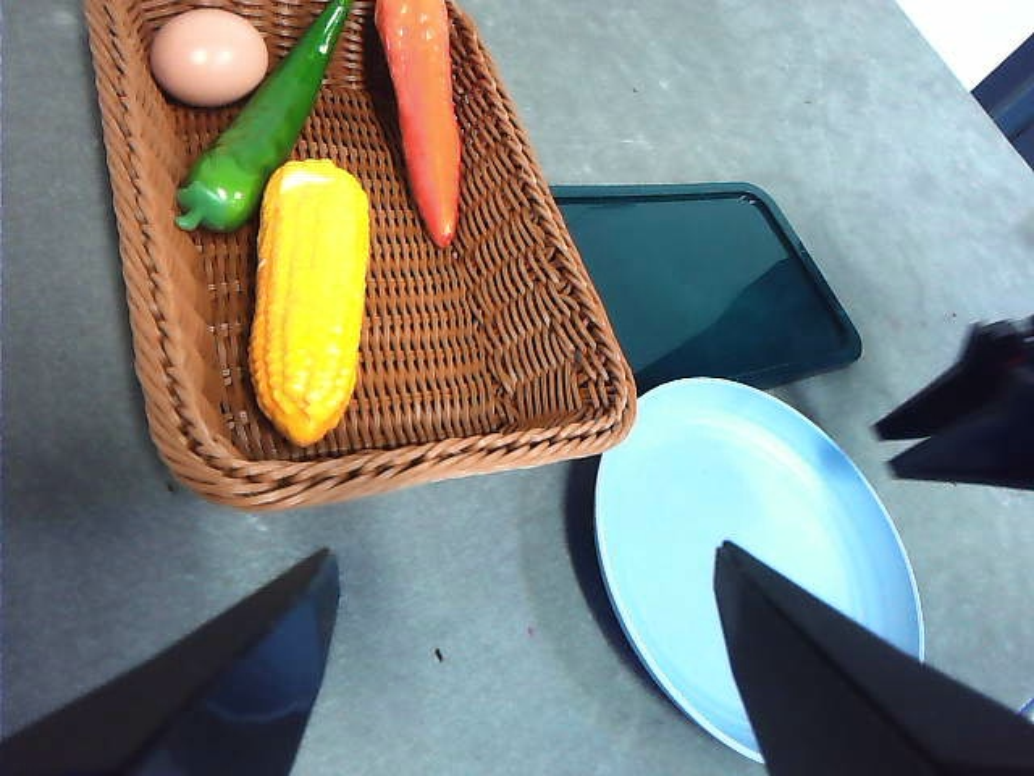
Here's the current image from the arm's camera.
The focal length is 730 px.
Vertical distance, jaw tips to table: 194 millimeters
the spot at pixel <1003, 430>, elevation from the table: 118 millimeters
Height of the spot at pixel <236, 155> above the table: 47 millimeters
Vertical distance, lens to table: 302 millimeters
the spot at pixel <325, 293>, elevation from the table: 58 millimeters
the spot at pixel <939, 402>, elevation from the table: 77 millimeters
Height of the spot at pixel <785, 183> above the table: 0 millimeters
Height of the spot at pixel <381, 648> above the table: 0 millimeters
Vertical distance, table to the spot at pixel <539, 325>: 42 millimeters
